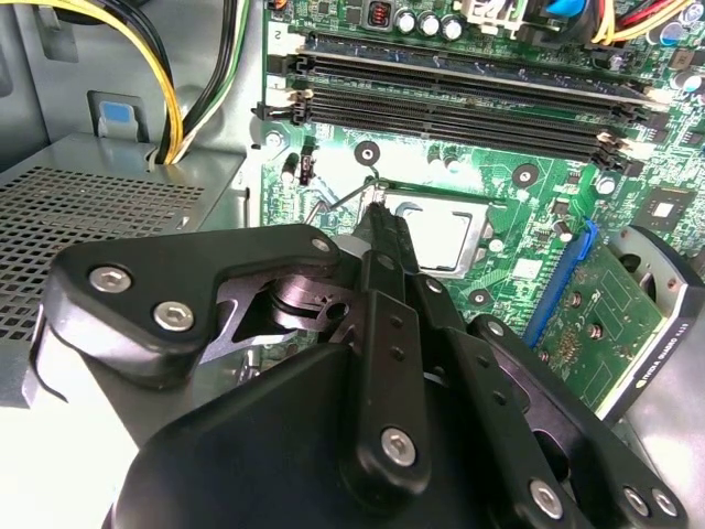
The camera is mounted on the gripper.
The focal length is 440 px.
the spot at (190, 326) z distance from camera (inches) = 3
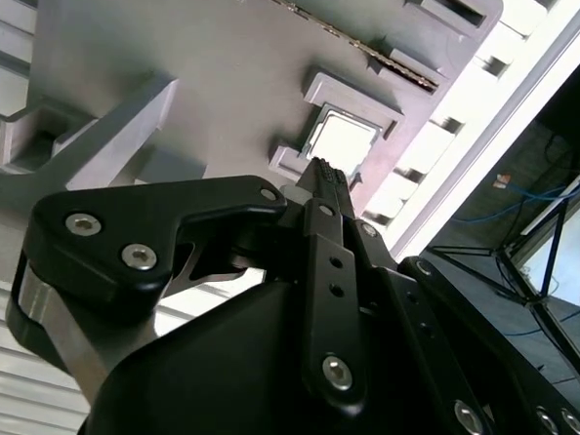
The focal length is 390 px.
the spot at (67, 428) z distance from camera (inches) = 17
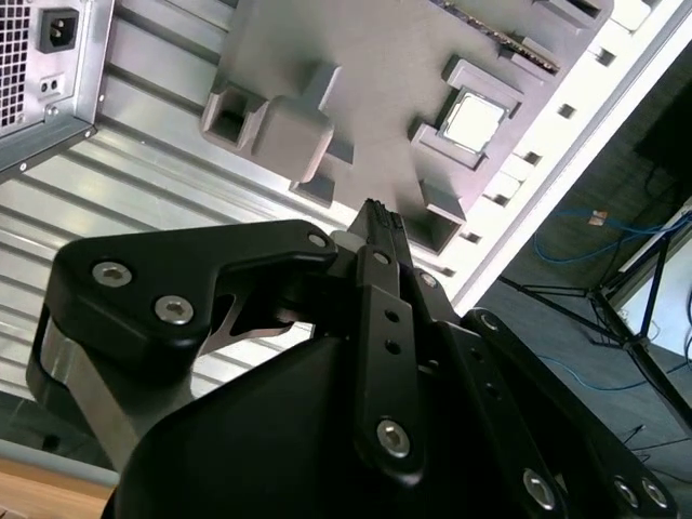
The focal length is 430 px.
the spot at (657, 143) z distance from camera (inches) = 45
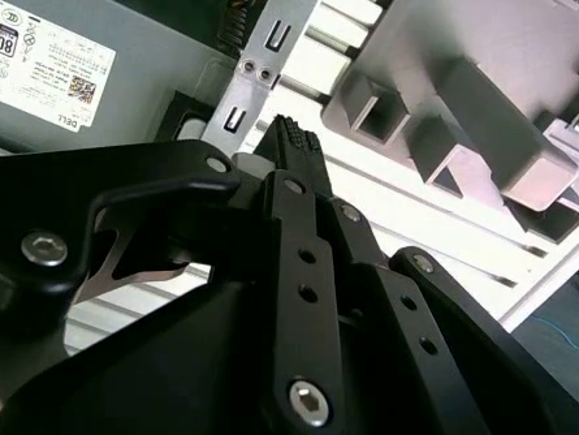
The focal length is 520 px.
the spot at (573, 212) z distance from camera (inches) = 16
